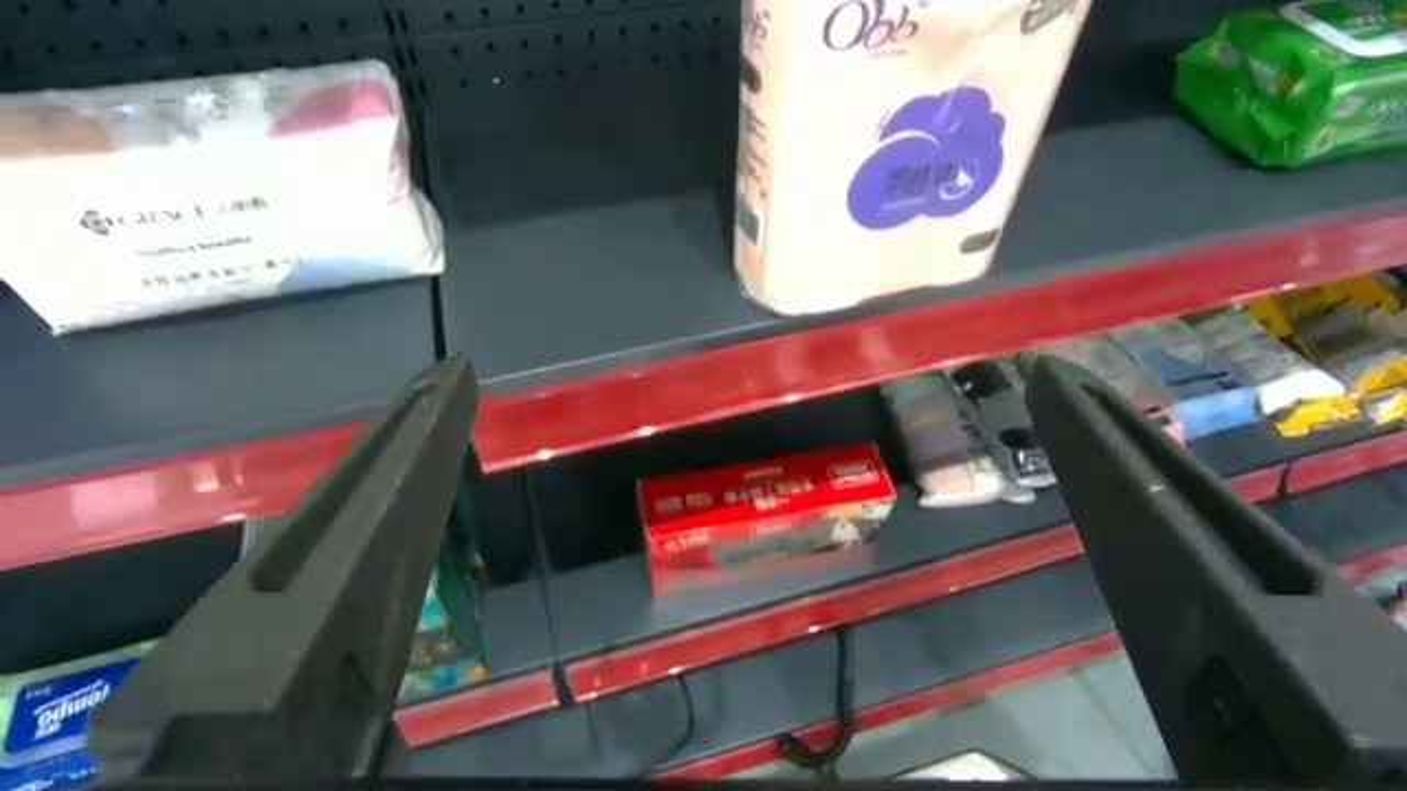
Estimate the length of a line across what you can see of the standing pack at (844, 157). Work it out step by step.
Physical size ≈ 15.1 cm
Edge pixels: (739, 157), (1029, 157)
Size in pixels = 1029 − 739 = 290 px
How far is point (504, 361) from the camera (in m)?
0.377
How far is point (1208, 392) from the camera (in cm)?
88.5
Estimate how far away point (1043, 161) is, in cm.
49.1
